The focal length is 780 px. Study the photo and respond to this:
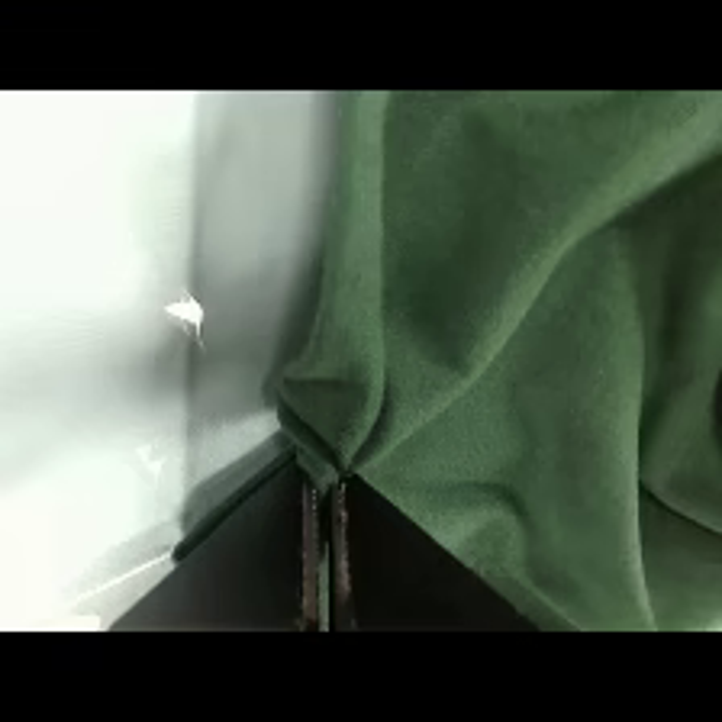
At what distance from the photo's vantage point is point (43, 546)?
0.477ft

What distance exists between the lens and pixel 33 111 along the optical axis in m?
0.109

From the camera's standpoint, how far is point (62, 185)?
11.6 cm

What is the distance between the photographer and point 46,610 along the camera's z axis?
152 millimetres

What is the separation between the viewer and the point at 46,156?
11.3cm

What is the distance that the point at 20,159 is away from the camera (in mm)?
111

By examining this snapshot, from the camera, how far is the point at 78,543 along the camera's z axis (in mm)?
150
